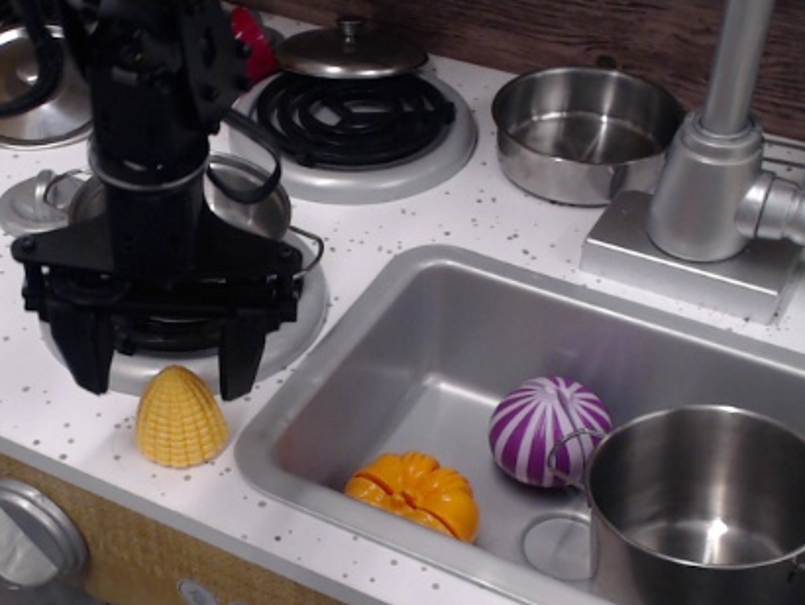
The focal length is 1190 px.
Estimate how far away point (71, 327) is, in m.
0.435
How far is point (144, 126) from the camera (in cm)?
37.1
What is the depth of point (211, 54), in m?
0.365
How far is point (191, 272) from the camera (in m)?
0.419
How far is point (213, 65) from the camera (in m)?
0.365
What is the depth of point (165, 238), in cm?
40.7
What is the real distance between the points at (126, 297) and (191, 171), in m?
0.070
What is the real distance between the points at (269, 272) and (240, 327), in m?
0.024
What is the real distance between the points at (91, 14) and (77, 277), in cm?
11.3
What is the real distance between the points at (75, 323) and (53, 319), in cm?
0.8
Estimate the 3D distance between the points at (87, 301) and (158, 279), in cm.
3.2
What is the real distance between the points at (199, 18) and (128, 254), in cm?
9.5
